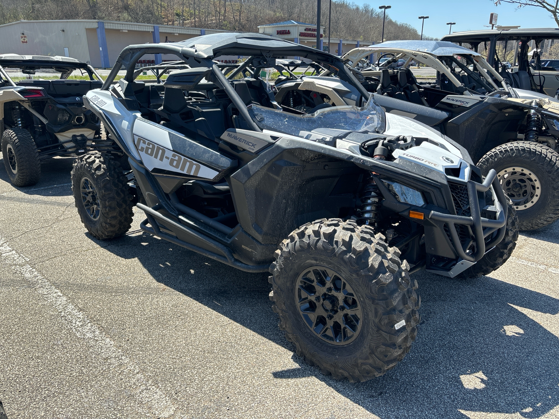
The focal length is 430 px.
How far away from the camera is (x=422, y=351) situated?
288cm

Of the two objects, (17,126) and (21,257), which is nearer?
(21,257)

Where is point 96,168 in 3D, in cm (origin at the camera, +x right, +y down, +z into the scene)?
(-186, -41, 434)

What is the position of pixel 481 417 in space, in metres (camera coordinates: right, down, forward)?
(1.09, 1.13, 2.31)

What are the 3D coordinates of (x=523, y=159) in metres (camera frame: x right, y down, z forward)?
(2.78, -0.57, 4.87)

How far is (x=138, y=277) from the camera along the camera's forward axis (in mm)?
3943

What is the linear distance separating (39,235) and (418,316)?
440cm

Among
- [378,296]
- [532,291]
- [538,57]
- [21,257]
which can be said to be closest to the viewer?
[378,296]

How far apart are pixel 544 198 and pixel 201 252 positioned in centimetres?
394

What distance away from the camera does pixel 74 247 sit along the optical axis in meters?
4.61

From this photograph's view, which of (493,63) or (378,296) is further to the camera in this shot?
(493,63)

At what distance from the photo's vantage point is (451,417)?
2307 mm

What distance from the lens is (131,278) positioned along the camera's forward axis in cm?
392

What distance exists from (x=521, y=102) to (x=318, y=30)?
674 inches

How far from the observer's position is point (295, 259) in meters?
2.61

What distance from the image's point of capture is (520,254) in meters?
4.54

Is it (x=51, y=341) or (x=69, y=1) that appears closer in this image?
(x=51, y=341)

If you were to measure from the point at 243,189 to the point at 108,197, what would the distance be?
2.01m

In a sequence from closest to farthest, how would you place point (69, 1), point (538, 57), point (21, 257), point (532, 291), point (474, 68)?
point (532, 291) → point (21, 257) → point (474, 68) → point (538, 57) → point (69, 1)

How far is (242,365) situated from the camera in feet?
8.99

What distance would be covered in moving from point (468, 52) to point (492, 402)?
546 centimetres

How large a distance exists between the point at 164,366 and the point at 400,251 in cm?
167

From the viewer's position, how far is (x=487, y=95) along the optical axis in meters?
5.88
